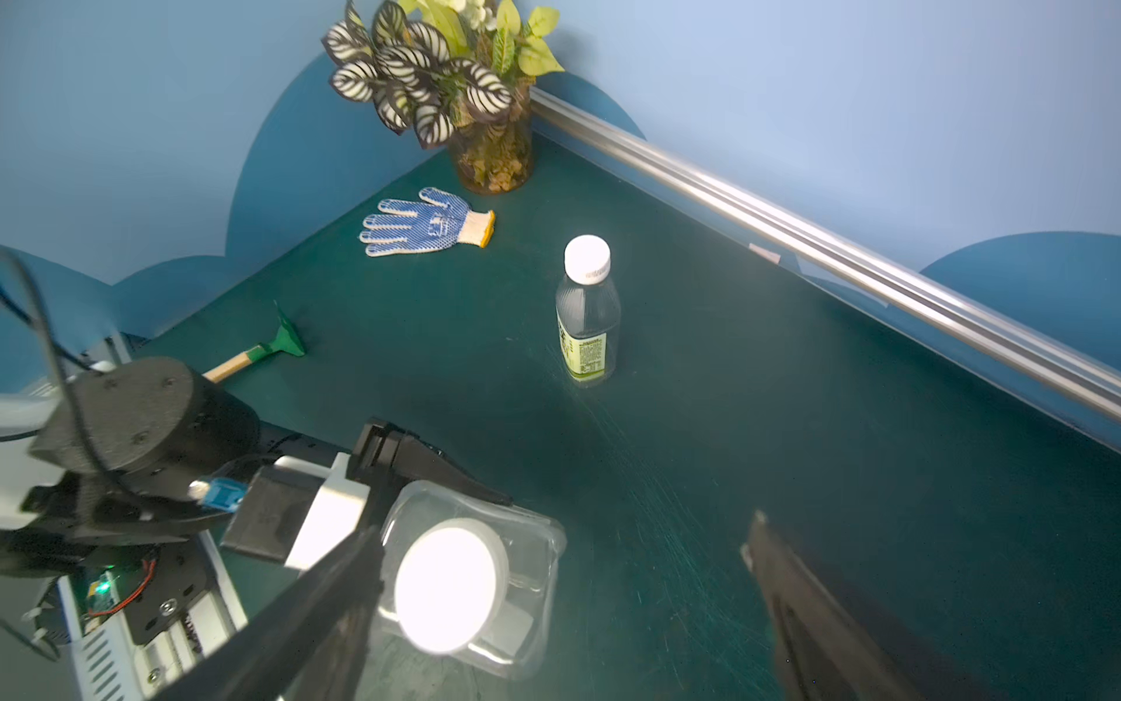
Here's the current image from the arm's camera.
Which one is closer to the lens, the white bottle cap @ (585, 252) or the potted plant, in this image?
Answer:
Between the white bottle cap @ (585, 252) and the potted plant, the lens is nearest to the white bottle cap.
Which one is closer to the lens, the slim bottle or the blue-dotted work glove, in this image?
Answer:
Between the slim bottle and the blue-dotted work glove, the lens is nearest to the slim bottle.
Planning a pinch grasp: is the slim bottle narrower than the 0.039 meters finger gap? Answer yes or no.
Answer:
no
